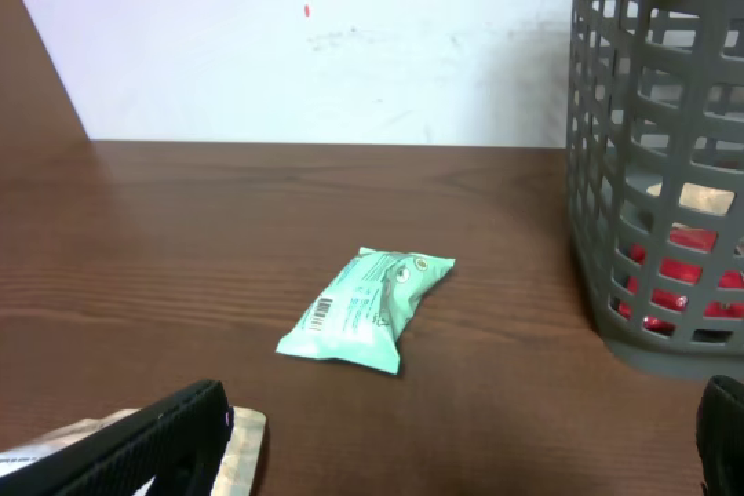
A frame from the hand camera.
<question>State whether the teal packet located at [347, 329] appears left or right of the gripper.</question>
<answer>left</answer>
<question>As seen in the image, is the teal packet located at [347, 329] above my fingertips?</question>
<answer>yes</answer>
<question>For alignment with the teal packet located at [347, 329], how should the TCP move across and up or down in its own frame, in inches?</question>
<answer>left: 2.3, down: 4.0</answer>
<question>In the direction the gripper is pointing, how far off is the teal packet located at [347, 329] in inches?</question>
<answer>6.6</answer>
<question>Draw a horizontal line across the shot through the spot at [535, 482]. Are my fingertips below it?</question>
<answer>no</answer>
